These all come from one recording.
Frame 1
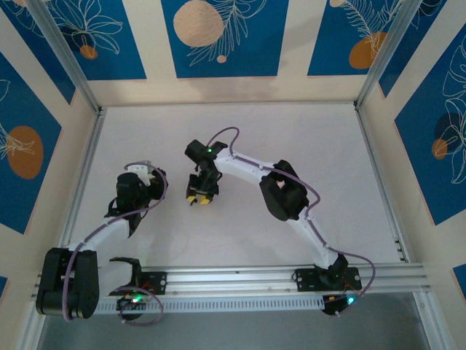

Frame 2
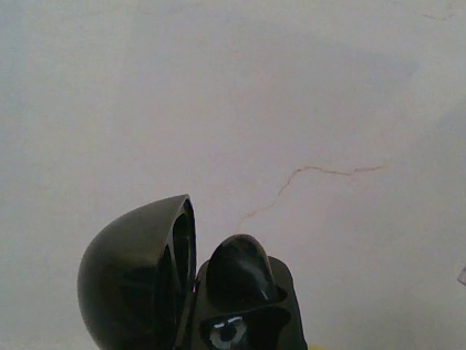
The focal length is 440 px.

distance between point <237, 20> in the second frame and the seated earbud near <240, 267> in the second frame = 271 mm
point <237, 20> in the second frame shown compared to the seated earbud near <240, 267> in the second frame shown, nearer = the seated earbud near <240, 267> in the second frame shown
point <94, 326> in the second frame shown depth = 65 mm
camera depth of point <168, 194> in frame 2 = 217 mm
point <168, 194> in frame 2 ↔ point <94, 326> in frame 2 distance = 152 mm
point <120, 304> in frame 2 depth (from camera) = 62 mm
